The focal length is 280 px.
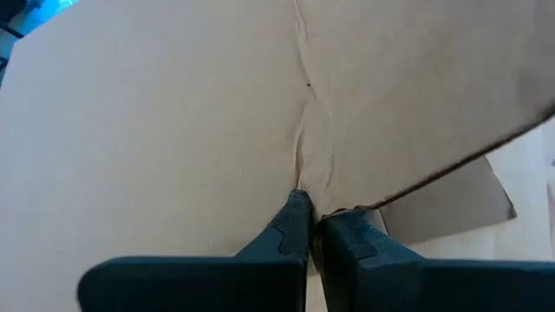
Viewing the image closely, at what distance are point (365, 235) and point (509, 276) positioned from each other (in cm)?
3.7

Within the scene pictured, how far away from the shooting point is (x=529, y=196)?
0.290 m

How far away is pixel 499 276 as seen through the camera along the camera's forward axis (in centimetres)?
3.5

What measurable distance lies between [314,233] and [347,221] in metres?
0.013

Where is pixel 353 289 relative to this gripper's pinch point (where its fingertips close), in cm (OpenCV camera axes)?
(0.5, 0.7, -5.4)

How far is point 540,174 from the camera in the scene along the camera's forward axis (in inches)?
11.52

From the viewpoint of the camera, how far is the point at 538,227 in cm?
27.9

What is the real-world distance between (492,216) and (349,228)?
0.309 metres

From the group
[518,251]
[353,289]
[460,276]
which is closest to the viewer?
[460,276]

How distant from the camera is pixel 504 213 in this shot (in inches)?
11.58

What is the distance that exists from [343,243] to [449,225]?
0.305 meters

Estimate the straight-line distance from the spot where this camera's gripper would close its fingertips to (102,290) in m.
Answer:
0.081

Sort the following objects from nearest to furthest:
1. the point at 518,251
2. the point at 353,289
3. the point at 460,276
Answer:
the point at 460,276 < the point at 353,289 < the point at 518,251

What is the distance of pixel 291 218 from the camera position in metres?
0.080

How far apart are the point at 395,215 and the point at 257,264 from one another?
33.7cm

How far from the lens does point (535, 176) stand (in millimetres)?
294

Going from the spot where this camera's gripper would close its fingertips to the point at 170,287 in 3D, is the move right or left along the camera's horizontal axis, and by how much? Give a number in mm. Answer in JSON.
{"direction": "left", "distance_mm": 24}

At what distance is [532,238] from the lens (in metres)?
0.278

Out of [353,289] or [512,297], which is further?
[353,289]

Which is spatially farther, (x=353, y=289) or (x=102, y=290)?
(x=353, y=289)

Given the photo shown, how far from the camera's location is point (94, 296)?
3.6 cm

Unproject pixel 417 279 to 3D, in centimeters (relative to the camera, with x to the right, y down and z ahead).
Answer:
(1.7, 1.5, 3.5)

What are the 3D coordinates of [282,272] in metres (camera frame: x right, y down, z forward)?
(0.000, 0.014, 0.035)

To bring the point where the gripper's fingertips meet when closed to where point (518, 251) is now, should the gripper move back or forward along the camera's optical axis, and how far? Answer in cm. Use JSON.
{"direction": "forward", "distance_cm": 17.0}

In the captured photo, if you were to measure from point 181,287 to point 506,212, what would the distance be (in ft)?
1.193

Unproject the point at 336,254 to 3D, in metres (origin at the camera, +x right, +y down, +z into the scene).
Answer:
(0.014, 0.023, 0.068)

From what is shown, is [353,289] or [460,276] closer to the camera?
[460,276]
